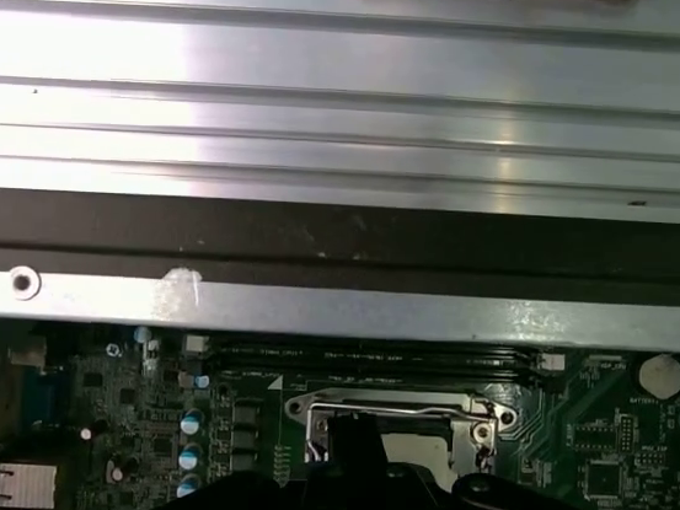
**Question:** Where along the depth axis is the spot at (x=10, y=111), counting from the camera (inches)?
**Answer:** 9.3 inches

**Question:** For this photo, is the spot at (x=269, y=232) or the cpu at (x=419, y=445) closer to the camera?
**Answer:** The spot at (x=269, y=232)

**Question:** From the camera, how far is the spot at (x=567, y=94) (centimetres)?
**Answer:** 24.9 centimetres

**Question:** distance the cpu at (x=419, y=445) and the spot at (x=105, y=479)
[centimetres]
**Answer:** 13.9 centimetres

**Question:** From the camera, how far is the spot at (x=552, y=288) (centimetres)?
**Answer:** 7.0 centimetres

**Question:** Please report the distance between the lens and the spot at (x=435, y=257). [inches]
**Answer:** 2.7 inches

